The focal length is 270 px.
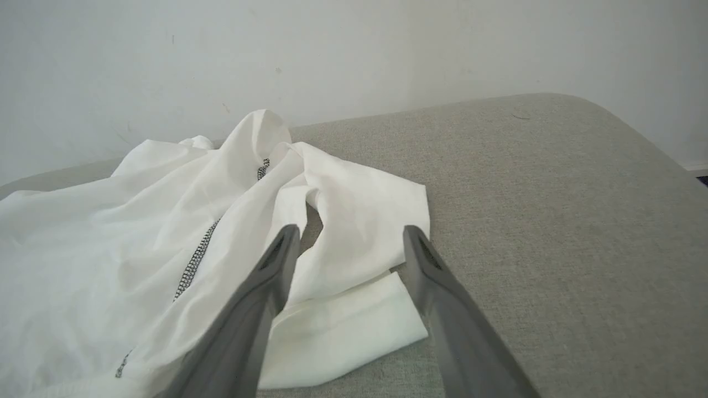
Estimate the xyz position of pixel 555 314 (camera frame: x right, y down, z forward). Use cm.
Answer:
(11.9, 6.8, 15.5)

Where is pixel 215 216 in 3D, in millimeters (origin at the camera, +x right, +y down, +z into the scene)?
(-118, 16, 237)

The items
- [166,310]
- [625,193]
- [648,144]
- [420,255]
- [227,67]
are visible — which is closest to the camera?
[420,255]

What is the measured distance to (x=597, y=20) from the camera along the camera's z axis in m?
0.384

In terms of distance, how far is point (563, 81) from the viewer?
0.453m

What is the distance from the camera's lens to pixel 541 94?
1.197ft

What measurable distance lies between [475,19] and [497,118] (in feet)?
0.618

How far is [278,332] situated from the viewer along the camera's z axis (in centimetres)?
17.0

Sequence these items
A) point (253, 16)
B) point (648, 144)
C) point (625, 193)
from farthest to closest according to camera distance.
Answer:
point (253, 16)
point (648, 144)
point (625, 193)

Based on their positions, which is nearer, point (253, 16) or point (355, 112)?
point (253, 16)

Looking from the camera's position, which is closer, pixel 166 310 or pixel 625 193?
pixel 166 310

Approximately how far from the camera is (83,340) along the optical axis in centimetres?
18.5

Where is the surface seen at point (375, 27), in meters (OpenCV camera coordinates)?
(0.037, -0.260, 0.411)

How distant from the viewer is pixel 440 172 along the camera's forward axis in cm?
25.5

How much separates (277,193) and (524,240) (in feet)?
0.634

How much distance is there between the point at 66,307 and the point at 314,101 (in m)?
0.426

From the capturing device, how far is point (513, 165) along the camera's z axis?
0.251 meters

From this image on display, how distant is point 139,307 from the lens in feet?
0.628

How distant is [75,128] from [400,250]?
75.7 centimetres

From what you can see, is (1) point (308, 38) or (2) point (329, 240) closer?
(2) point (329, 240)

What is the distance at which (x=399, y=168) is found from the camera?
10.56 inches

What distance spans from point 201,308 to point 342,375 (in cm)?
9.9
